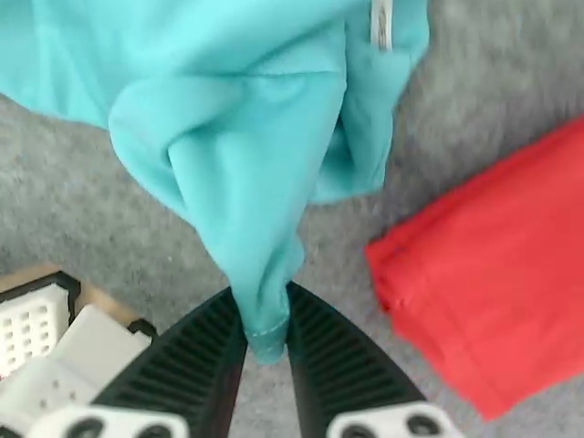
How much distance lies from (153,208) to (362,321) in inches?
5.75

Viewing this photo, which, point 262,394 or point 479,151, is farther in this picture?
point 262,394

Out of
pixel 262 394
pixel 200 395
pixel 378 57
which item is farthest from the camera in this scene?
pixel 262 394

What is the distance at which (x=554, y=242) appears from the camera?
222 mm

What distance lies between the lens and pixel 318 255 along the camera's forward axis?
246 mm

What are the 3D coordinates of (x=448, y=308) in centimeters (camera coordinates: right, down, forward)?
(8.4, 5.1, 23.6)

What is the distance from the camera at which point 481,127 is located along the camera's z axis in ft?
0.73

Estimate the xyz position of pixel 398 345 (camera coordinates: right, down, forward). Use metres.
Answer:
(0.065, 0.084, 0.275)

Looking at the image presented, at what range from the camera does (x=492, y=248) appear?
0.22 meters

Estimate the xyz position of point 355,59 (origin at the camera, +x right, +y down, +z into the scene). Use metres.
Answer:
(0.023, -0.066, 0.170)

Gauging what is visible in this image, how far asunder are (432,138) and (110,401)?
0.20m

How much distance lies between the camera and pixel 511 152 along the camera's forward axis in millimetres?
230

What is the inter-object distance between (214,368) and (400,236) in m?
0.15

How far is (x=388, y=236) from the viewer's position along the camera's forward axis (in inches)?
9.13

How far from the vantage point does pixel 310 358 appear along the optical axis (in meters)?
0.10

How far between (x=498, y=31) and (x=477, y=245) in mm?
108

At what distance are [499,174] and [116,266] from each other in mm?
219

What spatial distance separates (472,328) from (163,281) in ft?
0.60

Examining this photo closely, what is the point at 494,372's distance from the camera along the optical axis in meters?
0.25

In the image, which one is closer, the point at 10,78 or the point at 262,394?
the point at 10,78

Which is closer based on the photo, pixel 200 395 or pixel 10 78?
pixel 200 395

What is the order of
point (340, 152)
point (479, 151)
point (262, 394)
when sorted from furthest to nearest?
point (262, 394)
point (479, 151)
point (340, 152)

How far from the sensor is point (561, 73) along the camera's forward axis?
0.22 meters
